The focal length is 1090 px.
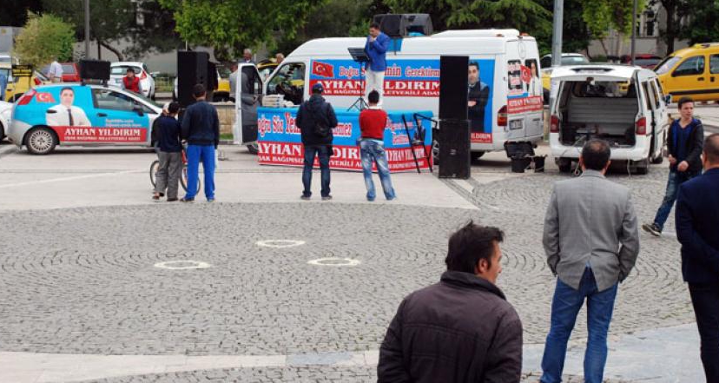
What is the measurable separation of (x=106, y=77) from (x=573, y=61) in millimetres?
25392

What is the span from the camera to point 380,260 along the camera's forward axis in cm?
1134

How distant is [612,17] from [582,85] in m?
25.6

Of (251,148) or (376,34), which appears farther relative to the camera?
(251,148)

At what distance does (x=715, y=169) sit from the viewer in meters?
6.31

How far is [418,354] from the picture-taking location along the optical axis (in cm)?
395

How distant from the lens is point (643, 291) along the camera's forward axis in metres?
9.92

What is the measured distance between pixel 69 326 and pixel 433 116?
1277 centimetres

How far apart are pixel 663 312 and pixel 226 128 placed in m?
19.3

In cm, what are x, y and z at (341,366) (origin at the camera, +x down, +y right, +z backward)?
(117, -12, -729)

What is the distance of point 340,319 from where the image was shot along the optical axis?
8696 millimetres

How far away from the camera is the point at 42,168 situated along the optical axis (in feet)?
66.4

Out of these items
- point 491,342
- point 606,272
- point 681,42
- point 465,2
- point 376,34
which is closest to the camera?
point 491,342

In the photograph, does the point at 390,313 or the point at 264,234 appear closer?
the point at 390,313

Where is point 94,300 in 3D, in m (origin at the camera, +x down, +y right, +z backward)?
(0.94, -2.29, -9.40)

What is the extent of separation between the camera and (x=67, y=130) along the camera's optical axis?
22.7 meters

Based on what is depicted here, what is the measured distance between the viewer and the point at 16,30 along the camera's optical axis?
192 ft

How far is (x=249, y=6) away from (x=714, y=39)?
33255 mm

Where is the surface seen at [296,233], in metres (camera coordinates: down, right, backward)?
(0.50, -0.75, -13.04)

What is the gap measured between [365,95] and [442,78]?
258cm

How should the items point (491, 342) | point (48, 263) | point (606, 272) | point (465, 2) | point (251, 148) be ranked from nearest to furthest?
1. point (491, 342)
2. point (606, 272)
3. point (48, 263)
4. point (251, 148)
5. point (465, 2)

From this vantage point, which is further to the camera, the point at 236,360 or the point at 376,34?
the point at 376,34

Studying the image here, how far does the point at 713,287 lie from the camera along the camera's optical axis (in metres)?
6.22
